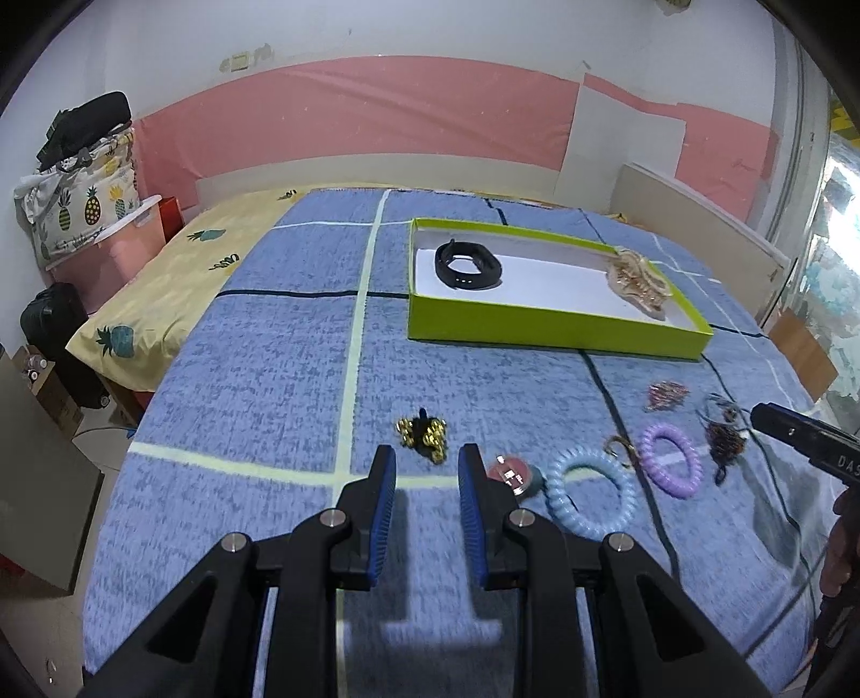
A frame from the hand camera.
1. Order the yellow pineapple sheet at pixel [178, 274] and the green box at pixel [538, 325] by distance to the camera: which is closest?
The green box.
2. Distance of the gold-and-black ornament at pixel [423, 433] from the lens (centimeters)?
Looks like 15.4 cm.
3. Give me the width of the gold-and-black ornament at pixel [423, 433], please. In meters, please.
The gold-and-black ornament at pixel [423, 433]: about 0.027 m.
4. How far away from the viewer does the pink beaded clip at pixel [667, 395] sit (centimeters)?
It's about 19.1 cm away.
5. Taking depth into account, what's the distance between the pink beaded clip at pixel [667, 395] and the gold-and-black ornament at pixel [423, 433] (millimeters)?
I'd say 179 mm.
